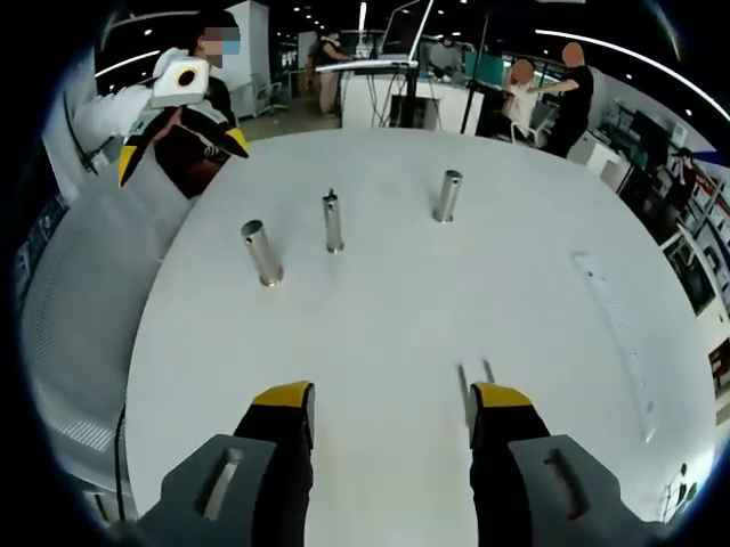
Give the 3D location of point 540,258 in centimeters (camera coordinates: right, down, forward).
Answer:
(20.4, -2.6, 26.0)

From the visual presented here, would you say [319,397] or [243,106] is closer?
[319,397]

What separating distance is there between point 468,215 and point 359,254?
0.16 m

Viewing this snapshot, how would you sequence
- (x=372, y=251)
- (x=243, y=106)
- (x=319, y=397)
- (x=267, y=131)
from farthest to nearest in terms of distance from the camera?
(x=243, y=106)
(x=267, y=131)
(x=372, y=251)
(x=319, y=397)

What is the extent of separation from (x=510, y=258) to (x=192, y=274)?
1.221 ft

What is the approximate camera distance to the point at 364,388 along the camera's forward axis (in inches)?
6.47

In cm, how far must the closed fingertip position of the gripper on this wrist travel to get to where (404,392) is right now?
4.6

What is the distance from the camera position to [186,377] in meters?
0.15

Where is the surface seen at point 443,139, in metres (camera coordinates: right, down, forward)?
(0.147, -0.325, 0.484)

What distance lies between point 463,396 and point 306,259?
0.19 metres

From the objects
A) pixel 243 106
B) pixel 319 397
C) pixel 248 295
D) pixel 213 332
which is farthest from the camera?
pixel 243 106

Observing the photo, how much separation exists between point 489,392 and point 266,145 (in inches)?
22.97

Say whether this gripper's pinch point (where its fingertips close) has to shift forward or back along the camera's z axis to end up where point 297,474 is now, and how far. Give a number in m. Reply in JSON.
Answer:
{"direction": "back", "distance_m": 0.069}

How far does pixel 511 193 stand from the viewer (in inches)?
13.93

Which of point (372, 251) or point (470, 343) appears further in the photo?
point (372, 251)

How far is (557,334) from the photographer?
0.638 feet

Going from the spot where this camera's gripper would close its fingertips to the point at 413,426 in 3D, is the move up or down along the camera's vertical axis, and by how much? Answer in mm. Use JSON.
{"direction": "down", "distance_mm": 43}

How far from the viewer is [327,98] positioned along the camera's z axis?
277.6 centimetres

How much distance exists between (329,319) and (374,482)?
0.14 m

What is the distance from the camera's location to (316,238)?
0.842 feet

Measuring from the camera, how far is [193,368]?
6.11 inches

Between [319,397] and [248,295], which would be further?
[248,295]

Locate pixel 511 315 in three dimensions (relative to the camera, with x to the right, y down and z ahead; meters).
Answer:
(0.127, 0.035, 0.208)

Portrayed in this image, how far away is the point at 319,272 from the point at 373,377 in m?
0.11

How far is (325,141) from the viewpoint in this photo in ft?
1.45

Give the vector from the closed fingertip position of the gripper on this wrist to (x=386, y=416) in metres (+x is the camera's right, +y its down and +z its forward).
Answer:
(0.000, 0.036, 0.026)

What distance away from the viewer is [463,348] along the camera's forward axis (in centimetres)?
18.7
